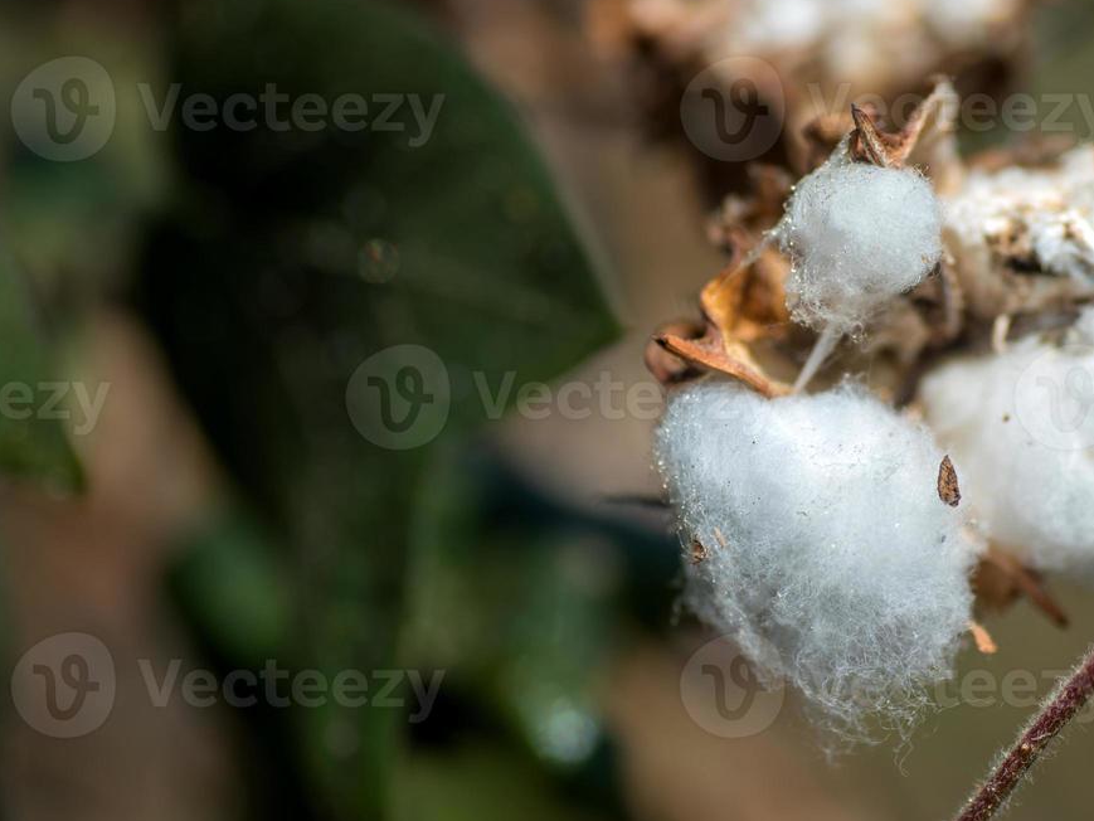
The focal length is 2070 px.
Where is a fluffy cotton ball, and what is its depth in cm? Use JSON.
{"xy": [821, 543], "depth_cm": 16.8}
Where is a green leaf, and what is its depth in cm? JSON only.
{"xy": [348, 299], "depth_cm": 22.8}
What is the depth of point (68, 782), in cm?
28.1
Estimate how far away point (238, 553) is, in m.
0.27
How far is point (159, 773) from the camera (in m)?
0.28
